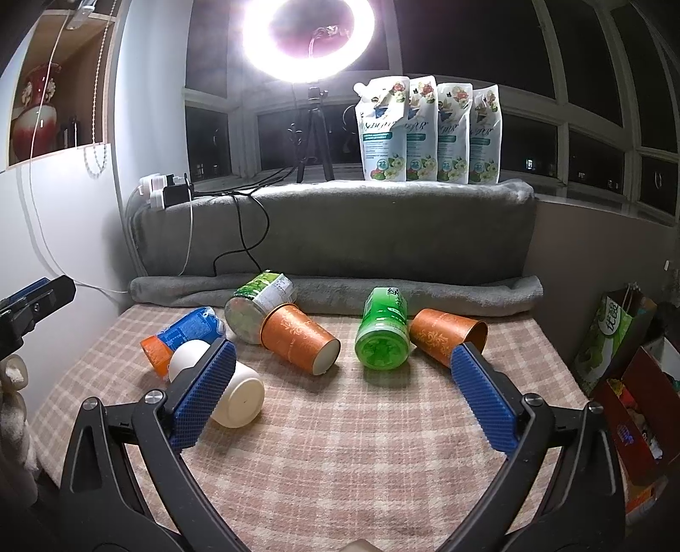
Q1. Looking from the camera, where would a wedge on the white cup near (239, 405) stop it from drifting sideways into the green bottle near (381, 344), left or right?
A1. right

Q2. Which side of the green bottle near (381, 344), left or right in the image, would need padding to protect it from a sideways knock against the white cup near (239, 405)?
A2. left

